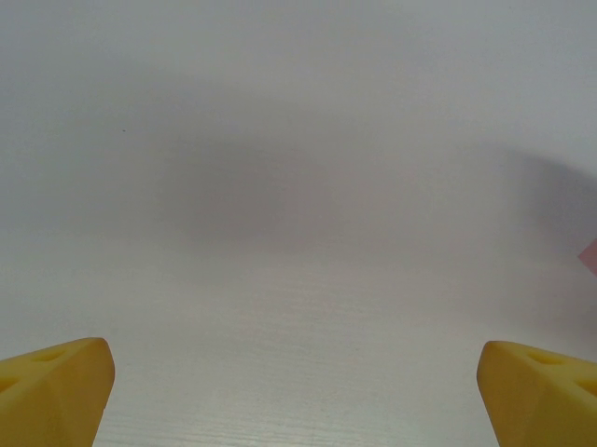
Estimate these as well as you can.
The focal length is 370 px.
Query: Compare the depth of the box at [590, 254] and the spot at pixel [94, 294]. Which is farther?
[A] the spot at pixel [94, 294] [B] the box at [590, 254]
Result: [B]
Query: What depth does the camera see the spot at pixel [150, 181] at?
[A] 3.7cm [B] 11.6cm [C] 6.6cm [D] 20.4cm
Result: [D]
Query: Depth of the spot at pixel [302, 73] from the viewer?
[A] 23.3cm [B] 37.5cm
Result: [A]
